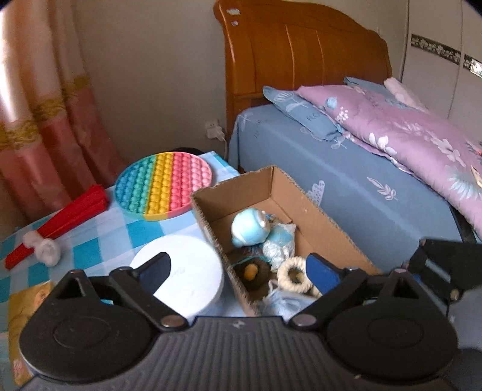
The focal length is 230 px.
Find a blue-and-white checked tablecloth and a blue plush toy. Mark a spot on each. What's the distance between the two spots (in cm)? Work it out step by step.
Blue-and-white checked tablecloth: at (90, 241), depth: about 31.5 cm
Blue plush toy: at (249, 229), depth: about 27.1 cm
Offset across the image: about 26.3 cm
Depth offset = 31.5 - 27.1 = 4.4 cm
Straight-line distance = sqrt(offset across the image^2 + depth offset^2) = sqrt(26.3^2 + 4.4^2) = 26.7 cm
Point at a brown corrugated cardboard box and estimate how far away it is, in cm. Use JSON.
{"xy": [328, 238], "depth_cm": 26.4}
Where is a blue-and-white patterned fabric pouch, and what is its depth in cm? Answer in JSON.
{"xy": [279, 245], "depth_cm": 28.1}
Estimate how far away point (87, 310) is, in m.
0.06
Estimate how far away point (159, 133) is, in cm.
106.8
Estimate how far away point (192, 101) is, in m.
1.05
